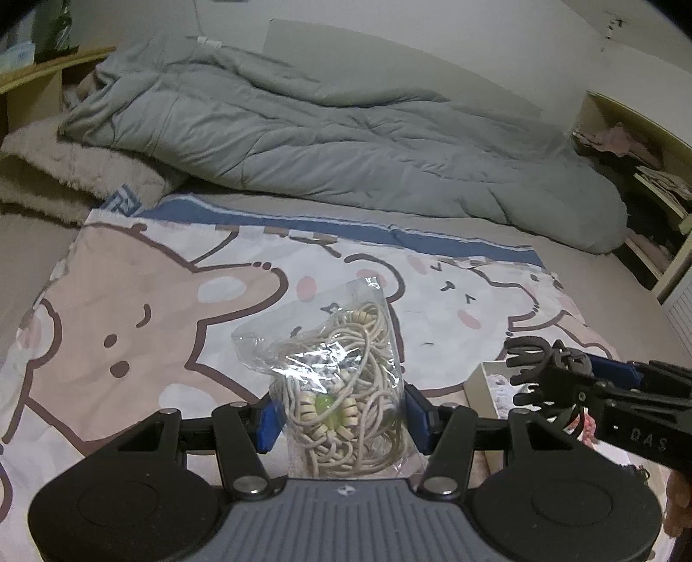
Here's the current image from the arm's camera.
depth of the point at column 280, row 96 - 0.69 meters.
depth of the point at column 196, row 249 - 0.44 meters.
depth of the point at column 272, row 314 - 0.40 meters.
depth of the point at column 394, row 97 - 0.85 meters.
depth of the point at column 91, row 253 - 0.36 meters.
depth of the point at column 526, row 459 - 0.06 meters.
